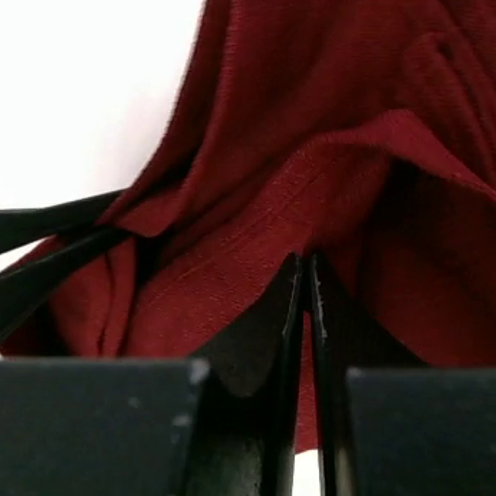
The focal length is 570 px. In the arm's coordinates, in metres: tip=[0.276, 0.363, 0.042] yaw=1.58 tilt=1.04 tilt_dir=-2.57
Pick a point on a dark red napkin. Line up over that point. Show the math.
Dark red napkin: pixel (374, 115)
Going straight down, the gripper lands at: (365, 257)
Gap right in the picture: about 0.011 m
Gap up in the picture: about 0.040 m
Picture right, in the arm's axes = (cos(yaw), sin(yaw)) = (cos(1.58), sin(1.58)) = (-0.009, 1.000)
Picture up, in the arm's axes = (-sin(yaw), cos(yaw)) = (-1.000, -0.009)
Move = gap right * picture right + gap up * picture up = 0.011 * (-0.009, 1.000) + 0.040 * (-1.000, -0.009) = (-0.040, 0.011) m
Goal = tip + move = (0.276, 0.363) + (-0.040, 0.011) = (0.236, 0.374) m
Length of the move = sqrt((-0.040)^2 + 0.011^2) = 0.041 m
Already lined up (within 0.02 m)? 0.041 >= 0.02, so no
